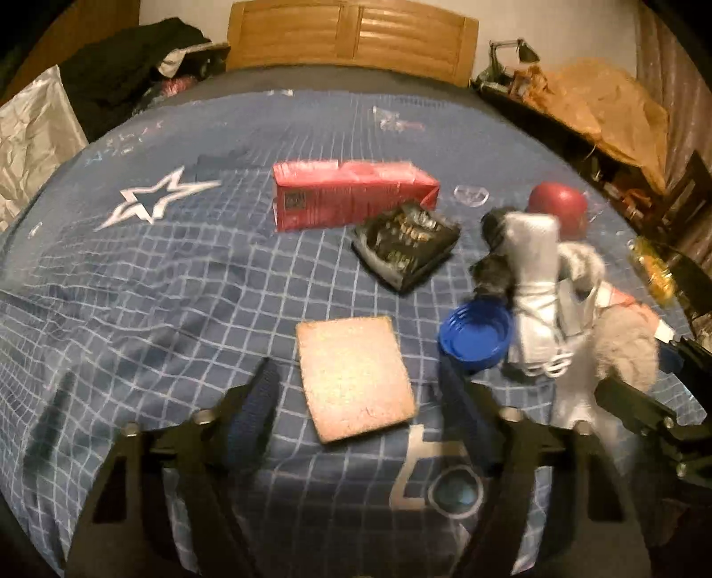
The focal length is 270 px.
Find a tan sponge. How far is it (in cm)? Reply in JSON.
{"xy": [354, 374], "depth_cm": 9.5}
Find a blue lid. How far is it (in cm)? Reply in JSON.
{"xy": [474, 334], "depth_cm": 13.2}
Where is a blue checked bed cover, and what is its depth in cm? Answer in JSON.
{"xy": [134, 311], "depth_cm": 11.6}
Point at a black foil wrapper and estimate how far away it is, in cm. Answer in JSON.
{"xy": [407, 246], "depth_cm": 15.7}
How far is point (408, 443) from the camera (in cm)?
10.4
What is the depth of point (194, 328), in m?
0.118
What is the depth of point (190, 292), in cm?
12.9
